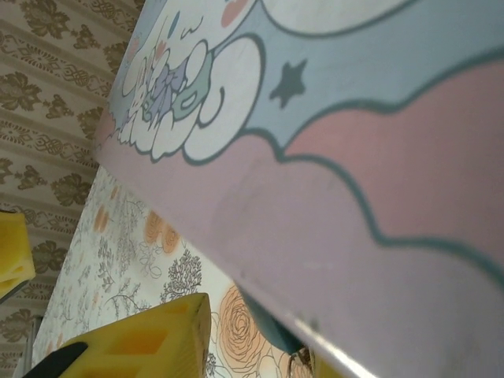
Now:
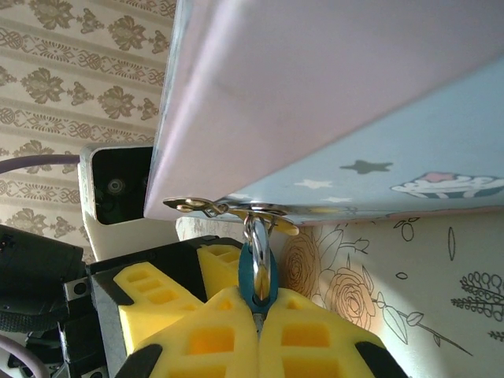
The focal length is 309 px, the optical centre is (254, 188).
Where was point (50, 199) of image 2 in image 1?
out of view
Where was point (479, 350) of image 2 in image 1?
out of view
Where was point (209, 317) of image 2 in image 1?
moved
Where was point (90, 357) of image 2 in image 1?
out of view
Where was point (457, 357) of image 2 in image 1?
out of view
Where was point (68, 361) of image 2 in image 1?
out of view
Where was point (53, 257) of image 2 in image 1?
out of view
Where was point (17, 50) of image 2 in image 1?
out of view
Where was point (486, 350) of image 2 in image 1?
out of view
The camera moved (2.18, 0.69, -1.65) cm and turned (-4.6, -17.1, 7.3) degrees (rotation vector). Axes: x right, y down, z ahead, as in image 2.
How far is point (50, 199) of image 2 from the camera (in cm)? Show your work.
Match in image 1: out of view, so can't triangulate
Depth by eye ≈ 64.0 cm
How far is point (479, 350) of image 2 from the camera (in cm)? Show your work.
Match in image 1: out of view, so can't triangulate
Depth by eye ≈ 7.0 cm
